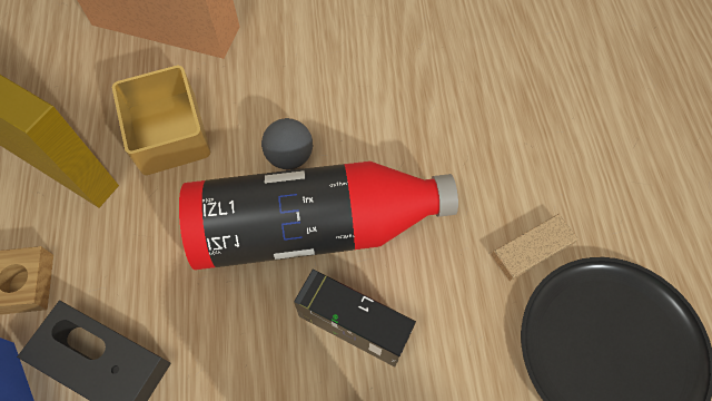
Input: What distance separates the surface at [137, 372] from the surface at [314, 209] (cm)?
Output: 16
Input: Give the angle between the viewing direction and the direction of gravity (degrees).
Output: 25
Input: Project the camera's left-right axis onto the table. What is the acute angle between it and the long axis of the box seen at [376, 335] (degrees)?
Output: 27
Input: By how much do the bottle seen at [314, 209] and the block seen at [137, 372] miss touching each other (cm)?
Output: 6
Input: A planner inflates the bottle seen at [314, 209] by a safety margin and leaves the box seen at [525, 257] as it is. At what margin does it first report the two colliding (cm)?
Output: 4
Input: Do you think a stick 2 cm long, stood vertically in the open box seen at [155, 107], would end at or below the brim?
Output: yes
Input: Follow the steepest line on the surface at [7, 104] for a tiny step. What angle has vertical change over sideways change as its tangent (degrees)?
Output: 0
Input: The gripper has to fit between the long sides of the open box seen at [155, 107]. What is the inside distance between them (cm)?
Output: 5
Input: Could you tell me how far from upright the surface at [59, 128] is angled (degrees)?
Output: 0
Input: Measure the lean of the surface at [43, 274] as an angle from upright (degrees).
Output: 0
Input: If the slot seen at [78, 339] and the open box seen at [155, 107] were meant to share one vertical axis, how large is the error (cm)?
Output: 18
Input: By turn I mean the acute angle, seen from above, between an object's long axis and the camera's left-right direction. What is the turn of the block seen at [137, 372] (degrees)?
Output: 27
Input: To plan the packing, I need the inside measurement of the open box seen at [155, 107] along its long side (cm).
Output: 6
